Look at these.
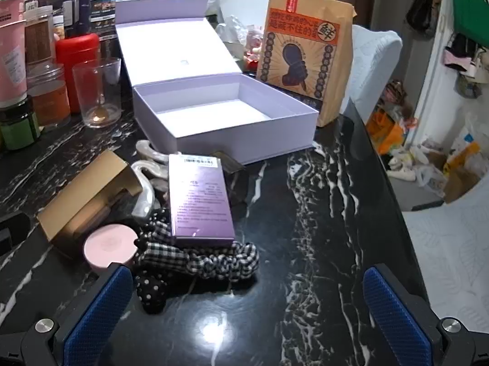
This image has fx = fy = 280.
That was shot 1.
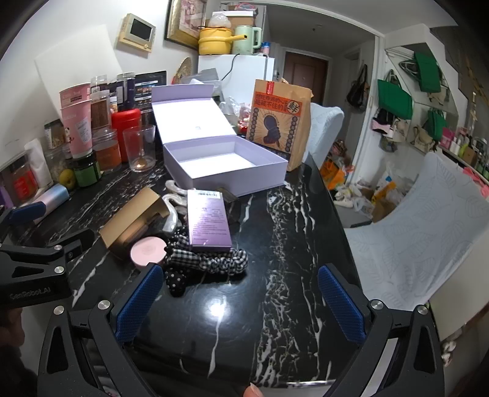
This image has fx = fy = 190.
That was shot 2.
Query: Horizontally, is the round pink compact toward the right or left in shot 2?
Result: left
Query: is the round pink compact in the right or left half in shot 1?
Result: left
